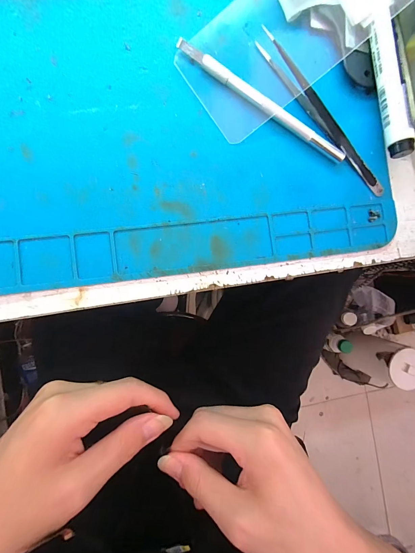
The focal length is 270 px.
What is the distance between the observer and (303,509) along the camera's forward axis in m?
0.164

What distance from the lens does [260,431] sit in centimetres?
17.7

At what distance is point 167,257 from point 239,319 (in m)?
0.304

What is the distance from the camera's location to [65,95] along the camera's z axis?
0.550 feet

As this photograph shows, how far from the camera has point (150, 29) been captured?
175 mm

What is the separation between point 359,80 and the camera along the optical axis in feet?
0.612

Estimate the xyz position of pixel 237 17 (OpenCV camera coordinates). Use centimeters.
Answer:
(2.0, -17.5, 18.0)

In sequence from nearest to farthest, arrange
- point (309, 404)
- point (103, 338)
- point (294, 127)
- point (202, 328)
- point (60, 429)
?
1. point (60, 429)
2. point (294, 127)
3. point (103, 338)
4. point (202, 328)
5. point (309, 404)

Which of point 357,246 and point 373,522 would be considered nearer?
point 357,246

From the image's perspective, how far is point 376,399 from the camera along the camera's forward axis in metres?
1.049

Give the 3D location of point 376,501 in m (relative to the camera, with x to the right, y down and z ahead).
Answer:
(0.667, 0.885, 1.050)

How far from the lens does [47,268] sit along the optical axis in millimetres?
163

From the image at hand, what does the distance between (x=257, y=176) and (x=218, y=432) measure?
178 mm

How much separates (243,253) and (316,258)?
0.051 m

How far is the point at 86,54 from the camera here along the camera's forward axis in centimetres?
17.0

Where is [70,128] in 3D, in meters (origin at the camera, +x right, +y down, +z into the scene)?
(-0.086, -0.093, 0.168)

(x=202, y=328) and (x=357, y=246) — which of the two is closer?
(x=357, y=246)

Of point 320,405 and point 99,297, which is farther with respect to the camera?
point 320,405

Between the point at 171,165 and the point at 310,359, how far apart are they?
0.377 metres

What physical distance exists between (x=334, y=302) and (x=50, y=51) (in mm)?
417

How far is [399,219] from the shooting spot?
191mm

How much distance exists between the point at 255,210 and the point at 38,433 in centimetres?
18.8

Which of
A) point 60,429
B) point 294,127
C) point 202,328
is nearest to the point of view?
point 60,429
